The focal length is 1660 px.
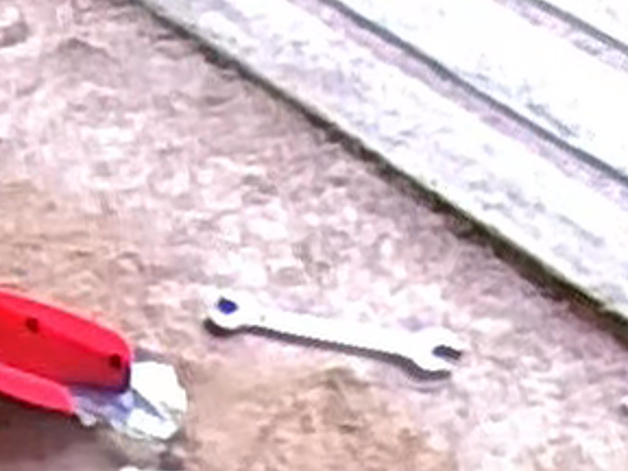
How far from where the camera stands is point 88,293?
122.0cm

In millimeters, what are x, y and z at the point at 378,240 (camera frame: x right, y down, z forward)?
(47, 4, 1257)

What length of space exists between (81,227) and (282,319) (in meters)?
0.184

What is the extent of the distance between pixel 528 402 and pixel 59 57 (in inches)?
20.94

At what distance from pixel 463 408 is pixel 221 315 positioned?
0.185 meters

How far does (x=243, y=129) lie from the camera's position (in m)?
1.355

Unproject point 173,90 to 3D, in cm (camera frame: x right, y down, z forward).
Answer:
(-11.8, -12.2, 139.6)

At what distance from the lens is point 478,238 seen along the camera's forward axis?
1247 millimetres

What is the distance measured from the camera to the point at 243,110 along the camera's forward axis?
1368 millimetres

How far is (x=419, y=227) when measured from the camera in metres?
1.260

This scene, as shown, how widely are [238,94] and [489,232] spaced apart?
0.837ft

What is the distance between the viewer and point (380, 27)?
1.421 m

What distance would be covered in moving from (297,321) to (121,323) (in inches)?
5.06

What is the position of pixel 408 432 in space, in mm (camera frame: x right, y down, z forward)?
(63, 134, 1139)

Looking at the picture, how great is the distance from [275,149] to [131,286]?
0.185m

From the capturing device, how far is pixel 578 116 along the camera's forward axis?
4.451 ft

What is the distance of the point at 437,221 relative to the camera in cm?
126.4

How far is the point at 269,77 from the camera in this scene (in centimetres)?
138.9
